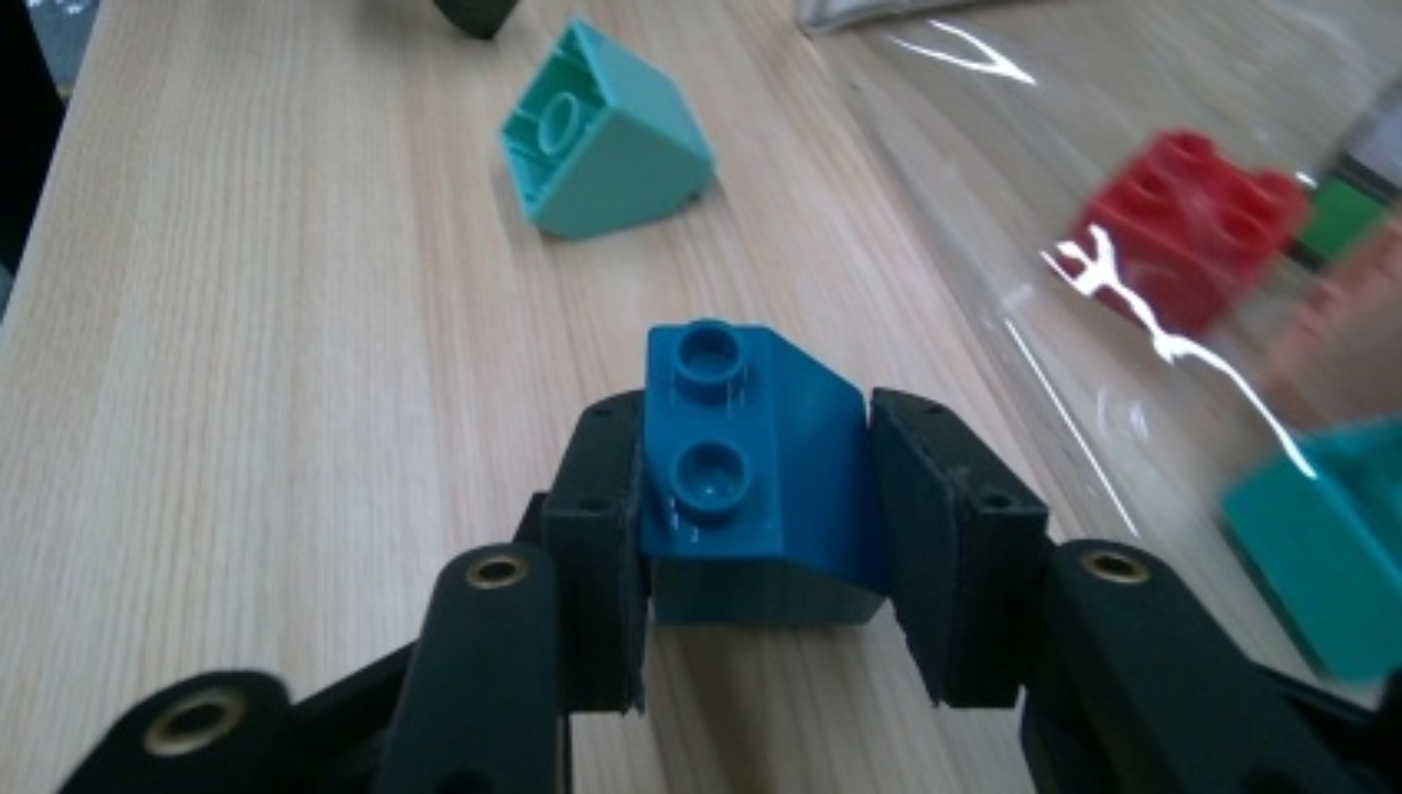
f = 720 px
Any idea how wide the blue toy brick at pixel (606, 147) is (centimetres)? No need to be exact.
About 4 centimetres.

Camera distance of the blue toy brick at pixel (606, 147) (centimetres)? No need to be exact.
About 14 centimetres.

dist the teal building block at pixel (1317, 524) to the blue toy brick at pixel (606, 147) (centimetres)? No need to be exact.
About 13 centimetres.

